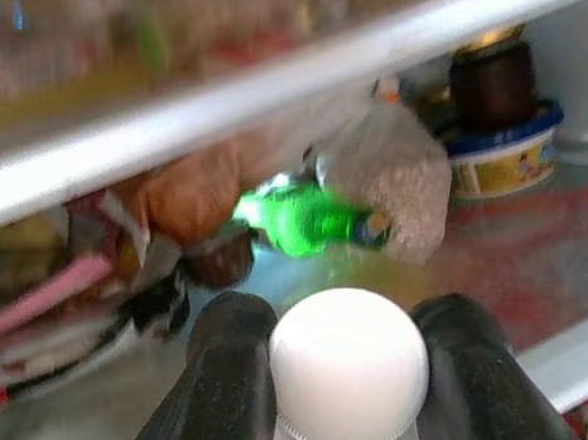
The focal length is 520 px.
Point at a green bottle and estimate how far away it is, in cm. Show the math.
Location: (311, 219)
Edges: (293, 257), (327, 191)
Size in pixels = sqrt((327 - 293)^2 + (257 - 191)^2) = 74 px
True size: about 6.4 cm
Distance from the camera = focal length * true size / size in pixels = 520 * 6.4 / 74 = 45.0 cm
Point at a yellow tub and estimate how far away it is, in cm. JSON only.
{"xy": [505, 159], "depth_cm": 42.0}
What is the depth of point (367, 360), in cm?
8.7
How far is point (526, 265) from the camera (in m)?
0.336
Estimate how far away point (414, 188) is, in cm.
38.8
